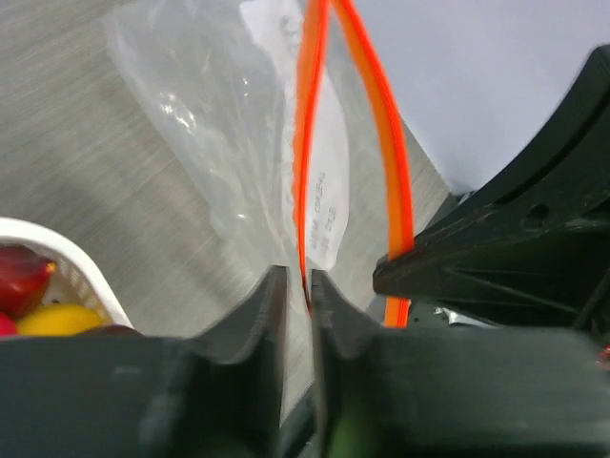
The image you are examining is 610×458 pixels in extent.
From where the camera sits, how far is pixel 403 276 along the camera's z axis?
0.548 ft

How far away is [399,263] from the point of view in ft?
0.546

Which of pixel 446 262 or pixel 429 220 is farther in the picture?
pixel 429 220

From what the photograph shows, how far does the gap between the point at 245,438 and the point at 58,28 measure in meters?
0.424

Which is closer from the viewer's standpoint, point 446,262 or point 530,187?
point 530,187

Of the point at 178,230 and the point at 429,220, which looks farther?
the point at 429,220

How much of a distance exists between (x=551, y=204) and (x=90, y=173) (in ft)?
1.191

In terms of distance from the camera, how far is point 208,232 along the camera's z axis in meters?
0.394

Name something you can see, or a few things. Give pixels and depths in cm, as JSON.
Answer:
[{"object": "zip-top bag", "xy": [239, 143], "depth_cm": 41.9}]

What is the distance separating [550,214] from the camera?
0.385ft

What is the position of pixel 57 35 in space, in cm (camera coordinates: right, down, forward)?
(-23.2, -18.2, 34.6)

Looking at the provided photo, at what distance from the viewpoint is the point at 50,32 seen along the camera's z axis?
0.343 meters

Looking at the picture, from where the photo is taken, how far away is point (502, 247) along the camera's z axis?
140 mm

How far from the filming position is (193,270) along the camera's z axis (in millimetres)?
382

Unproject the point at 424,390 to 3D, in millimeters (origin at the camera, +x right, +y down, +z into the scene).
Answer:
(10, 14, 32)

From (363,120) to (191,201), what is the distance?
27.0 centimetres

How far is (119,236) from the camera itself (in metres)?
0.352

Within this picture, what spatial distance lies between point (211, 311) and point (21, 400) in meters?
0.370
